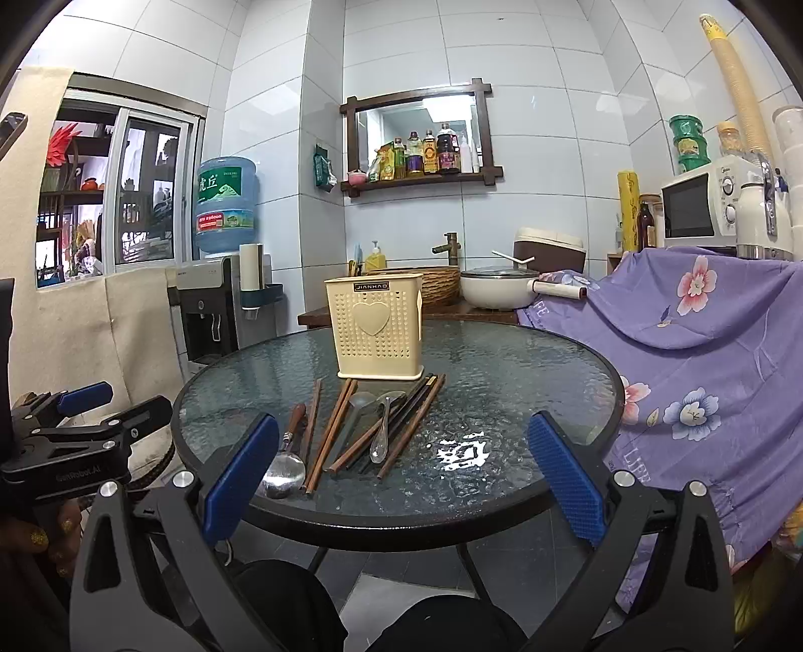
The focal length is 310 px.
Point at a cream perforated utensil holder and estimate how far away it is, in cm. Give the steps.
Position in the image: (375, 313)
Opposite edges: (374, 275), (374, 378)
Size in pixels = 378 − 275 = 103 px
Real size ≈ 15.8 cm
Distance = focal length × real size ÷ size in pixels = 310 × 15.8 ÷ 103 = 47.6 cm
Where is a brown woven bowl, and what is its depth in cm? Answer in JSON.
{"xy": [441, 281], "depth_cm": 106.5}
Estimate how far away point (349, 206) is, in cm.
147.6
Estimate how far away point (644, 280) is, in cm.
76.9
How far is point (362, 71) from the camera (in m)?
1.282
